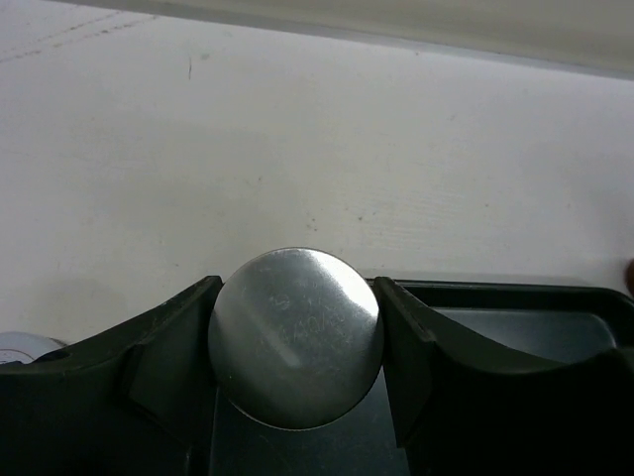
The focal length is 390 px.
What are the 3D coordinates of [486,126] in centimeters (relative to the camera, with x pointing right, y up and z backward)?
(17.1, 11.3, -37.1)

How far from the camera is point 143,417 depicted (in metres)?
0.08

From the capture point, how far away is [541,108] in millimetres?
385

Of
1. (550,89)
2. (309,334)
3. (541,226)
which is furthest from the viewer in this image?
(550,89)

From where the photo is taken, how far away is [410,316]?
0.331 ft

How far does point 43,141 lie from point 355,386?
1.136 ft

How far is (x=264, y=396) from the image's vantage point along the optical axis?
0.388 ft

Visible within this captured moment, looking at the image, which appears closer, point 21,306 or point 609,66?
point 21,306

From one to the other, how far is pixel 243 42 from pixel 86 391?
392 millimetres

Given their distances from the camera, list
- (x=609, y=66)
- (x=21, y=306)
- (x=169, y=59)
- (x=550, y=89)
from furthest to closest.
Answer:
1. (x=609, y=66)
2. (x=550, y=89)
3. (x=169, y=59)
4. (x=21, y=306)

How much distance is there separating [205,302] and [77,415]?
68 millimetres

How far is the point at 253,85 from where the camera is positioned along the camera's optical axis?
1.198 ft

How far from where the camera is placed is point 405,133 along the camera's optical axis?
36.0 centimetres

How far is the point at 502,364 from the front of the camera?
64 millimetres

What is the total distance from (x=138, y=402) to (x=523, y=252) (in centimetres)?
33.1

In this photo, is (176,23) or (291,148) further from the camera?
(176,23)

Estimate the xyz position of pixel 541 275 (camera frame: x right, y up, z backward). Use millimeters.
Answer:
(195, -27, -322)

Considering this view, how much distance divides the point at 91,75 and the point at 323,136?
0.22 metres

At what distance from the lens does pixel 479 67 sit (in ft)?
1.30

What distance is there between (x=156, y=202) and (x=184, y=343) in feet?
0.77

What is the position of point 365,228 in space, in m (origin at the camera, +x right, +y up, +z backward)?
(0.046, 0.013, -0.323)

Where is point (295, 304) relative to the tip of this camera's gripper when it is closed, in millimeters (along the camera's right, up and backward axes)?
(0, -3, 23)

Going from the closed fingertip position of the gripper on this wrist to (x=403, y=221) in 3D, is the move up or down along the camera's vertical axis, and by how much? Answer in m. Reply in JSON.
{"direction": "up", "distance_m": 0.035}

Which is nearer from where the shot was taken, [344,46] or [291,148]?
[291,148]

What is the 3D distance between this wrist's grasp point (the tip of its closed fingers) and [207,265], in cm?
17.0

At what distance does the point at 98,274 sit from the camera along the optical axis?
29.3 cm

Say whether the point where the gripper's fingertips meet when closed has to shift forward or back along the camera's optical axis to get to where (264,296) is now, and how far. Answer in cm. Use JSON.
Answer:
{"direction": "back", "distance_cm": 2.2}
